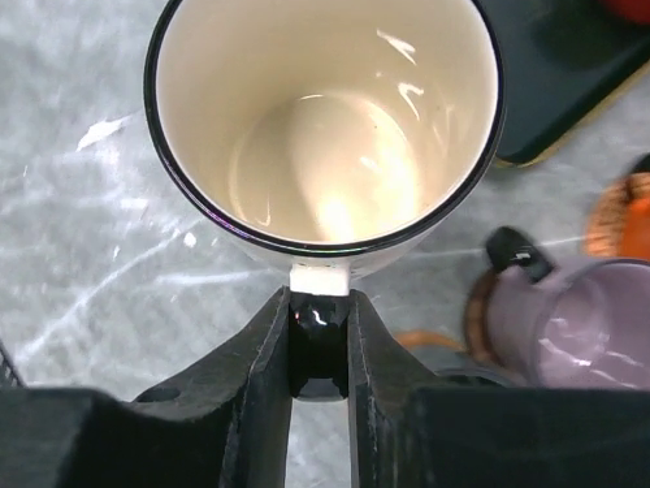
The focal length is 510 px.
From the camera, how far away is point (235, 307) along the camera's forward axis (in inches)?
12.89

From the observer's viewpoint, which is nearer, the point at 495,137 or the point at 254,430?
the point at 254,430

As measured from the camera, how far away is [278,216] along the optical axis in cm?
16.5

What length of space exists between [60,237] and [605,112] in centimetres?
36.3

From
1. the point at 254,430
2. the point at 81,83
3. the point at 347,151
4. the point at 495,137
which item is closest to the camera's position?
the point at 254,430

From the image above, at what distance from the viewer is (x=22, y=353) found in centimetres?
32.3

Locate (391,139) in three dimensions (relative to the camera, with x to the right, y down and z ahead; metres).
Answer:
(0.023, -0.035, 0.173)

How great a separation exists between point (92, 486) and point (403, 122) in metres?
0.151

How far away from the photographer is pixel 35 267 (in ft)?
1.057

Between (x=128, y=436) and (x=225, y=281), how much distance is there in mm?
290

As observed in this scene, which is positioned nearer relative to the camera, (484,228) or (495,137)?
(495,137)

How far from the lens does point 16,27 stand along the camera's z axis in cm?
31.8

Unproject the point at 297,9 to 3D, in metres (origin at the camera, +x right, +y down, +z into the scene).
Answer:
(-0.008, -0.068, 0.147)

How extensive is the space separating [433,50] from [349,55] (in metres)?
0.030

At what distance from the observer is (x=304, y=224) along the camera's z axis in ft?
0.544

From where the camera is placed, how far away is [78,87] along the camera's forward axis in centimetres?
32.0

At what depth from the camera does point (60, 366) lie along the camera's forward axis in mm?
324

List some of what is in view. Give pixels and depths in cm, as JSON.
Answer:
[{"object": "mauve cup", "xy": [597, 327], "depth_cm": 31.6}, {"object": "cream cup", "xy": [323, 96], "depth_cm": 17.7}]
